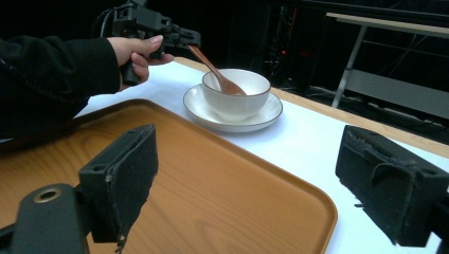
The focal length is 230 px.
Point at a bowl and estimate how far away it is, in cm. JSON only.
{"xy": [234, 108], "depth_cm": 35.8}
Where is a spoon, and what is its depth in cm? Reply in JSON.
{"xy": [231, 88], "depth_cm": 41.9}
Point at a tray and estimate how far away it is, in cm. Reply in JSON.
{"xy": [228, 205], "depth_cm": 25.6}
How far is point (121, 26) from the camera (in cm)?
33.9
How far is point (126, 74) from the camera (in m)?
0.332
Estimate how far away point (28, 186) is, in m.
0.254
